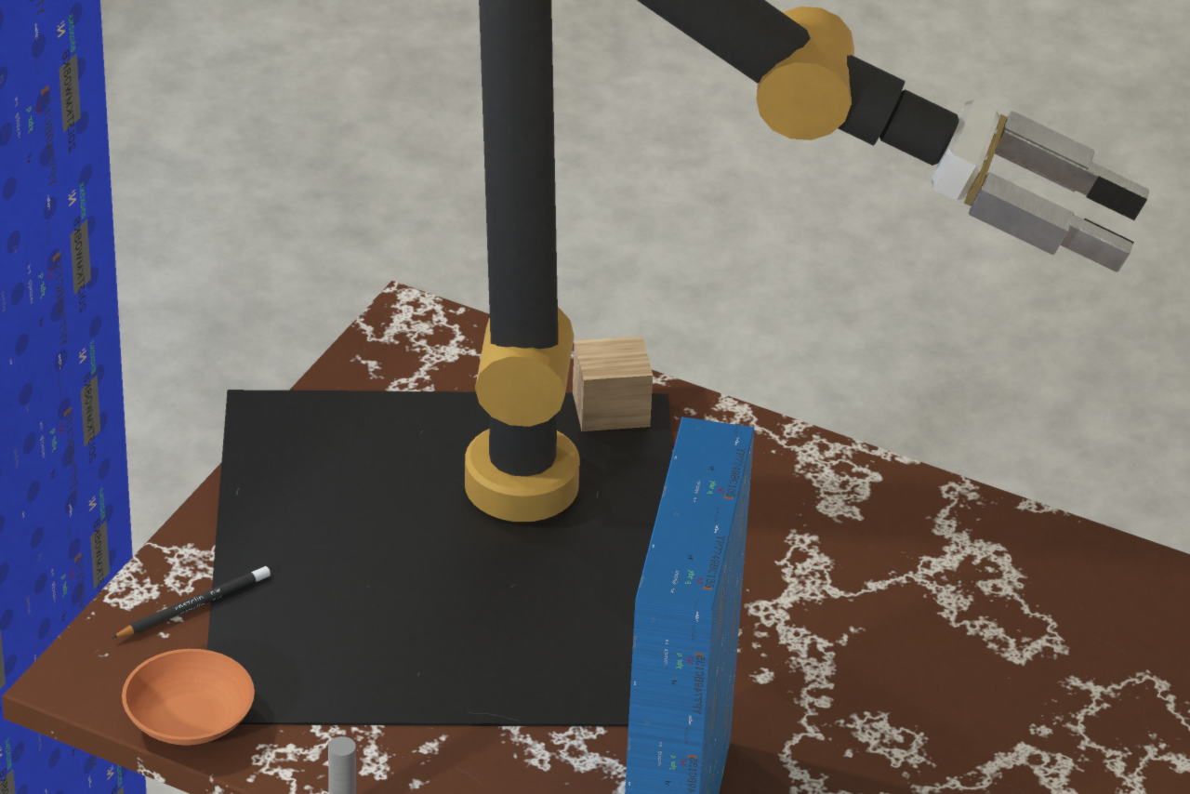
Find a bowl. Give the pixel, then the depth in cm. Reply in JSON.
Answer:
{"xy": [188, 695], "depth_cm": 284.9}

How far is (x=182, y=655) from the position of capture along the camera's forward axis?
285.6cm

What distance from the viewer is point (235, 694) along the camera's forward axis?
2842 mm

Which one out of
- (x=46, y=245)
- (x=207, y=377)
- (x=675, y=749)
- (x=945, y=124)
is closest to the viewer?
(x=675, y=749)

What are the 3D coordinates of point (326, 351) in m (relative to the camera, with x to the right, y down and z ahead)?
(-0.227, -0.038, 3.191)

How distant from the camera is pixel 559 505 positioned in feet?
9.918

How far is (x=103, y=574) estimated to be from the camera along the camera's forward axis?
11.880 feet

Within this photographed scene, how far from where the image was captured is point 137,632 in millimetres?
2904

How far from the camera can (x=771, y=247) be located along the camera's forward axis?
4.833m

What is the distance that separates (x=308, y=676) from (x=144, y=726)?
0.146 meters

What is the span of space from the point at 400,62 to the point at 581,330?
0.634 meters

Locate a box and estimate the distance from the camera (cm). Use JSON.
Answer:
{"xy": [690, 615], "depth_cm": 250.1}

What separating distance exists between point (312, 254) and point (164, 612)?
6.258 feet

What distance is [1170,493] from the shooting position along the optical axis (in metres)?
4.479

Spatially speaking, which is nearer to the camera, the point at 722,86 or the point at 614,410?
the point at 614,410

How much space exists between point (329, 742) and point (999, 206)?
0.634 m

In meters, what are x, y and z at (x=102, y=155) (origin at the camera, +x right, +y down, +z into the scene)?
(-0.439, -0.215, 3.356)

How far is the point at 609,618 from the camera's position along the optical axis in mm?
2939

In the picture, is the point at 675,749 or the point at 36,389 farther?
the point at 36,389
